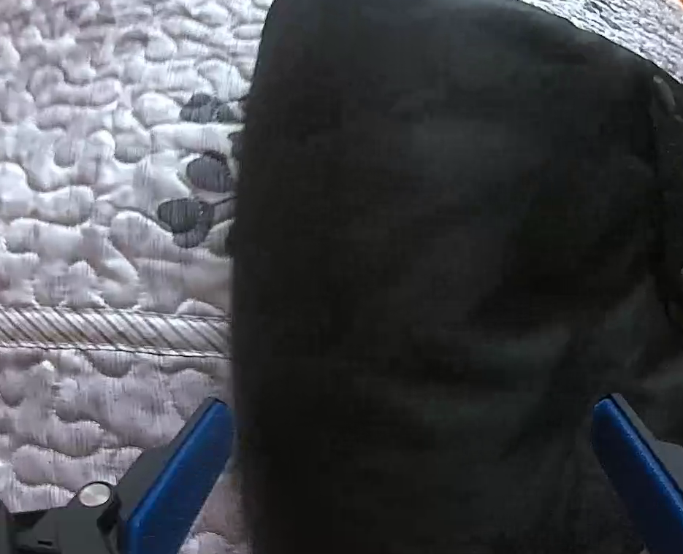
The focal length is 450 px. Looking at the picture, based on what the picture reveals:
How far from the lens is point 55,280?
0.155m

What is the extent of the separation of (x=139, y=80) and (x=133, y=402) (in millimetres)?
150

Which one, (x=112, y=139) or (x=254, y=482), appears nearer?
(x=254, y=482)

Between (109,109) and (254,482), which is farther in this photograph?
(109,109)

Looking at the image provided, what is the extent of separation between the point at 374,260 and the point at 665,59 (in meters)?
0.536

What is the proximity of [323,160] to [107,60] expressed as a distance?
0.151 meters

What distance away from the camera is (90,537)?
0.057 meters

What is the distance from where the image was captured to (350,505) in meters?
0.117

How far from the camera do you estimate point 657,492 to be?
0.066 metres

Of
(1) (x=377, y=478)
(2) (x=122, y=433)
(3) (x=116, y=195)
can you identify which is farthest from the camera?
(3) (x=116, y=195)

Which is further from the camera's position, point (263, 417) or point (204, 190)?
point (204, 190)

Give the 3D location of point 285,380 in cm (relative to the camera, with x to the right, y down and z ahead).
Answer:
(-1.7, 3.0, 12.9)

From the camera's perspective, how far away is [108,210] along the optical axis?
168mm

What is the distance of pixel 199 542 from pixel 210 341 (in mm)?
75

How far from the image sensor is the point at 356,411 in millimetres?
124

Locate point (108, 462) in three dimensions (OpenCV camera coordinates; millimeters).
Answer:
(-87, 66, 137)

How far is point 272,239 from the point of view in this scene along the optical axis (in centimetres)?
13.9

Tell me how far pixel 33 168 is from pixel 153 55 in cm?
8.5

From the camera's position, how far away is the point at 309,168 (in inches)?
5.60

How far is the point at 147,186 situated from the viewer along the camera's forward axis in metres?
0.175

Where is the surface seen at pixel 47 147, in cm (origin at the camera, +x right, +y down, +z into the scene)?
(-13.9, -5.7, 17.0)

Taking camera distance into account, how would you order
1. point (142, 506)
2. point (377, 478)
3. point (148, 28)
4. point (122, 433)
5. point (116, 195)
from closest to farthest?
point (142, 506) < point (377, 478) < point (122, 433) < point (116, 195) < point (148, 28)

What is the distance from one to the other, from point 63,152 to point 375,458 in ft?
0.595
